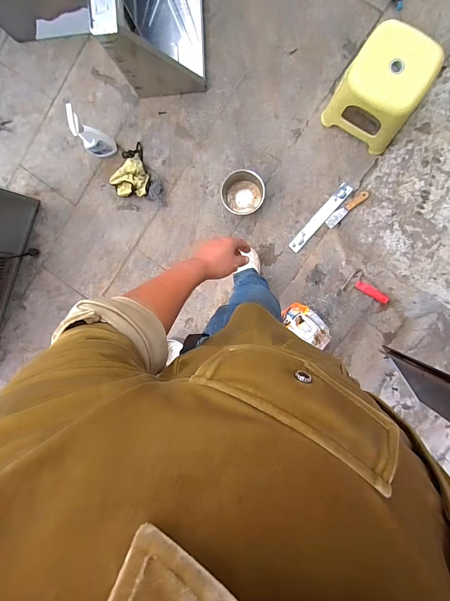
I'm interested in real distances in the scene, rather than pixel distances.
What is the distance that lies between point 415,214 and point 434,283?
0.265 meters

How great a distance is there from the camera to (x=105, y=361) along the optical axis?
0.751 ft

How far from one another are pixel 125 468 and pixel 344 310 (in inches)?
49.84

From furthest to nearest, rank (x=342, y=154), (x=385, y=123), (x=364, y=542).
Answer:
(x=342, y=154)
(x=385, y=123)
(x=364, y=542)

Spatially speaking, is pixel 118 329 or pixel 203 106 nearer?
pixel 118 329

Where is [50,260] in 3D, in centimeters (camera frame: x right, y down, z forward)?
(-74.8, -17.2, 137.3)

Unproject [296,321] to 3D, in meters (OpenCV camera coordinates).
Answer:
(0.285, 0.085, 1.284)

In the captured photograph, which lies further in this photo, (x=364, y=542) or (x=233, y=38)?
(x=233, y=38)

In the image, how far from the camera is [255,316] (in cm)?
51.2

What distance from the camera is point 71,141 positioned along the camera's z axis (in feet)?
4.339

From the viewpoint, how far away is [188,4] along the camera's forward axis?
1283 mm

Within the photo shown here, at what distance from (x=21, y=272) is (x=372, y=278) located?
1460 mm

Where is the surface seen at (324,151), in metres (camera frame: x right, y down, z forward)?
(0.389, -0.582, 1.256)

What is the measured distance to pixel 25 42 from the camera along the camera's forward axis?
1.358 meters

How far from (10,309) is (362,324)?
150.6 centimetres

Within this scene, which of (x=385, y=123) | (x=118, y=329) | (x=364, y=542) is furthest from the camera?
(x=385, y=123)

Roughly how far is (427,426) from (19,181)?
1.880 m

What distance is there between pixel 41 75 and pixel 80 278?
2.849 ft

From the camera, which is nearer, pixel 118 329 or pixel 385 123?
pixel 118 329

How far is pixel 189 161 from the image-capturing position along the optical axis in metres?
1.300

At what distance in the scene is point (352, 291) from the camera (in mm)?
1265

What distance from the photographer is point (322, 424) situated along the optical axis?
16.7 centimetres

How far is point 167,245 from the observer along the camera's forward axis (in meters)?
1.319
